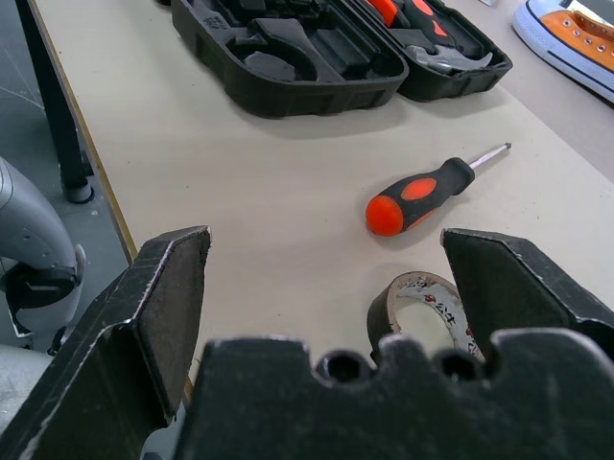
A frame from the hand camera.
the tape roll seen at column 423, row 312 depth (from camera) ... 174 millimetres
pixel column 503, row 109 distance to camera ... 355 millimetres
pixel column 75, row 90 distance from viewpoint ... 188 millimetres
